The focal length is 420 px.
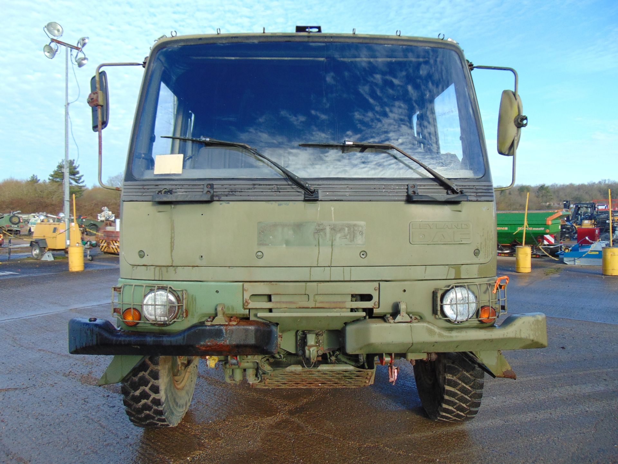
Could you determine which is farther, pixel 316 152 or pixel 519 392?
pixel 519 392

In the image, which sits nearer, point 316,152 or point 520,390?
point 316,152

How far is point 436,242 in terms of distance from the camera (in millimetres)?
2613

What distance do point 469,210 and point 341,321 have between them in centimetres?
107

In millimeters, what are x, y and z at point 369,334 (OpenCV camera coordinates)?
(349, 587, 2398)

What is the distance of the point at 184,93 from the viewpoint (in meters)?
2.86

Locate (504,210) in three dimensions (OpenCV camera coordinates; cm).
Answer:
(1900, -211, 4062)

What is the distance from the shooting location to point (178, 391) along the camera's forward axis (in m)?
3.31

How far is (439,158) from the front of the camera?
279 cm

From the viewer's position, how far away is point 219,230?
8.45ft

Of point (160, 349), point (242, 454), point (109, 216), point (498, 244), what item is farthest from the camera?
point (109, 216)

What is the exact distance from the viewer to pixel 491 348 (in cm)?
249

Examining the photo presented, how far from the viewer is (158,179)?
2650 millimetres

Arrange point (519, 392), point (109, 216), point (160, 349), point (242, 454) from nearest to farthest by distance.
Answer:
point (160, 349)
point (242, 454)
point (519, 392)
point (109, 216)

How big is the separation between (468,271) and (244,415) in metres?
2.20

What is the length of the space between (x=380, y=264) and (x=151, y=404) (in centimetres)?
186

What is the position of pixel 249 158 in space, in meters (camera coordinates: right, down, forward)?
(-0.38, -0.47, 2.66)

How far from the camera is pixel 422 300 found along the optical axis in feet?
8.45

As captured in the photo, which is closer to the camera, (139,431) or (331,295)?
(331,295)

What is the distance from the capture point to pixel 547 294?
937cm

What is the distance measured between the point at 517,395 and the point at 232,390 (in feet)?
8.86

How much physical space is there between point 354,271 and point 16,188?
189 ft

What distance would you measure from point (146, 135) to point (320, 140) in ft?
3.83
